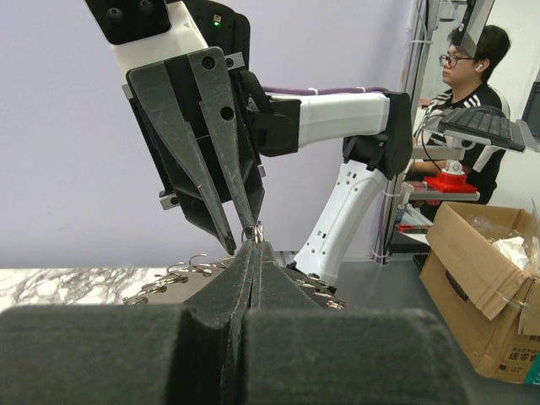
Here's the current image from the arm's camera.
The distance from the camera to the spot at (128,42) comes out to 0.201 m.
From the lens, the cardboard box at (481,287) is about 0.506 m away.
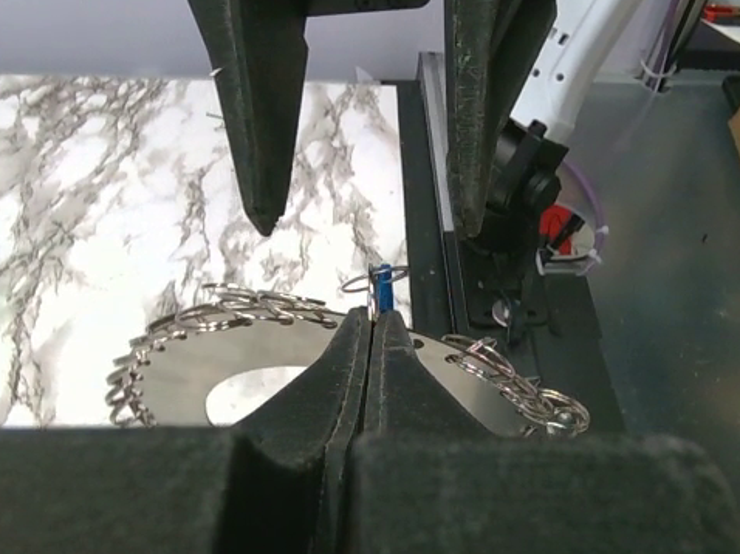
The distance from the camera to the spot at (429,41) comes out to 0.744 m.
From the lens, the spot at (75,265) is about 0.544 m away.
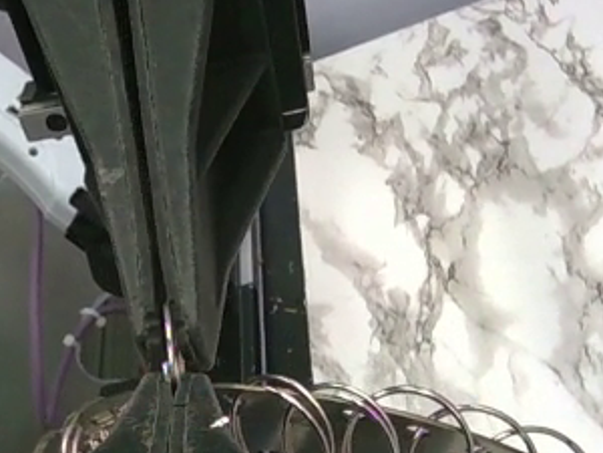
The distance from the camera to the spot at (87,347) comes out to 0.607 m.
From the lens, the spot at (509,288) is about 0.512 m away.
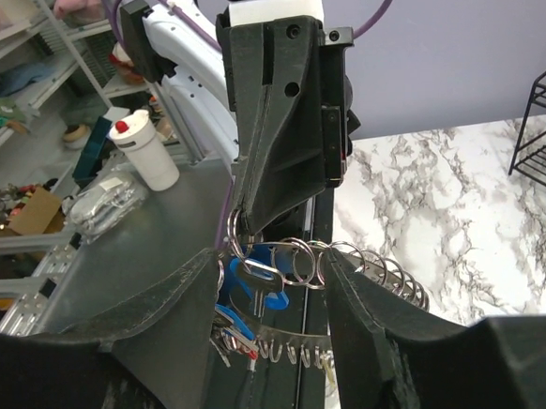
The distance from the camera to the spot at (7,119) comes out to 1.962 m.
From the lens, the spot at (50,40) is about 2.575 m away.
